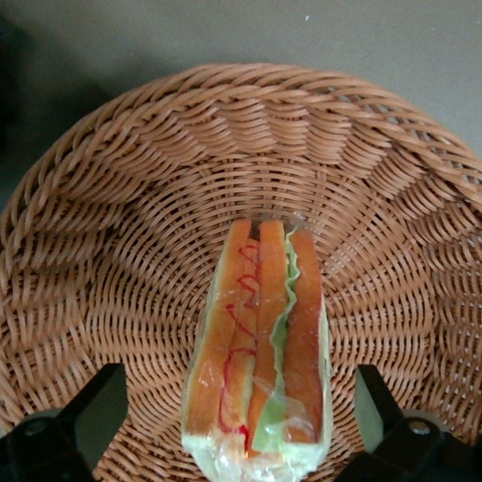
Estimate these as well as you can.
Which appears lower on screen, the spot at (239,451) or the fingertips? The spot at (239,451).
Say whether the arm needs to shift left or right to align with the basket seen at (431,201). Right.
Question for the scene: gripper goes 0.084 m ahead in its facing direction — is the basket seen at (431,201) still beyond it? No.
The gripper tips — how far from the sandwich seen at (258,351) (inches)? Around 1.1 in.
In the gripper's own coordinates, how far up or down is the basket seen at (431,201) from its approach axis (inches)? Up: 2.7 in.
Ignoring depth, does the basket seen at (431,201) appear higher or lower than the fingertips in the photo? Higher.
